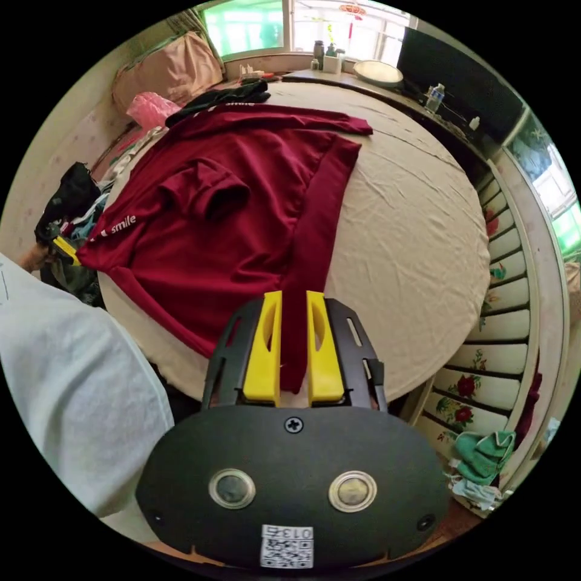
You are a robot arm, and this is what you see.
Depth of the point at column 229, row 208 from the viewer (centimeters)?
24.1 cm
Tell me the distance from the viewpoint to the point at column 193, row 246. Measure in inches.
9.3 in
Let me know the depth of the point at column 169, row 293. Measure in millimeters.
223 mm
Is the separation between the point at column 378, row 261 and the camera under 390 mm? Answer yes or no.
yes
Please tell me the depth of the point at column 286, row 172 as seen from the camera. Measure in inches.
9.7 in
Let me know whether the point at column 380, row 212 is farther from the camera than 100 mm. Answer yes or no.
yes
